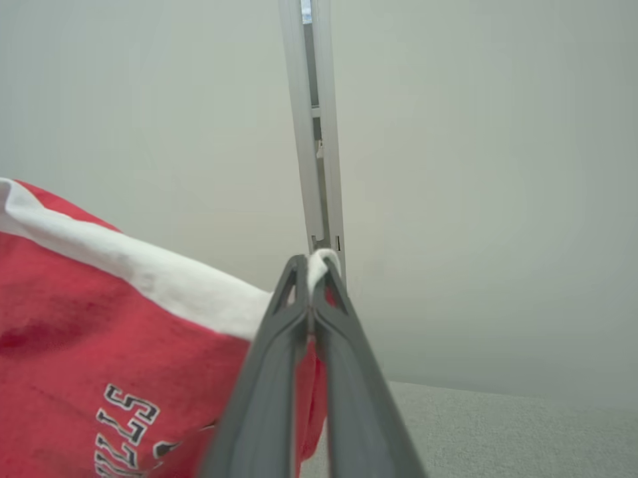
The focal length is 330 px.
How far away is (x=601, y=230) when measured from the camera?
0.58m

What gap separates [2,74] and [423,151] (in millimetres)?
1054

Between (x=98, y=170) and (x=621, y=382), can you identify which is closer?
(x=621, y=382)

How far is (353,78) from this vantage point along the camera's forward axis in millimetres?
588

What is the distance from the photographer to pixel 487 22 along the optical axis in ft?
1.68

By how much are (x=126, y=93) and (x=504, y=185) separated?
0.80 meters

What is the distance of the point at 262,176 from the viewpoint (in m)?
0.70

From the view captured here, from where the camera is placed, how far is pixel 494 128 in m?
0.57

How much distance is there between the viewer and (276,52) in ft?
1.97

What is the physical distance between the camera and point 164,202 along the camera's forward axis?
789mm

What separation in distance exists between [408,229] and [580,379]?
0.48 meters

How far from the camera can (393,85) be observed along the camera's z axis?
1.894 ft

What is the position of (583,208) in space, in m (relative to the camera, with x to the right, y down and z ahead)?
(0.454, -0.052, 0.578)

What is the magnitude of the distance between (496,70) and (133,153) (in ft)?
2.51

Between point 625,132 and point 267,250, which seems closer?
point 625,132

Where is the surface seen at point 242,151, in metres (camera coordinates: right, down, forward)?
(-0.162, -0.186, 0.690)
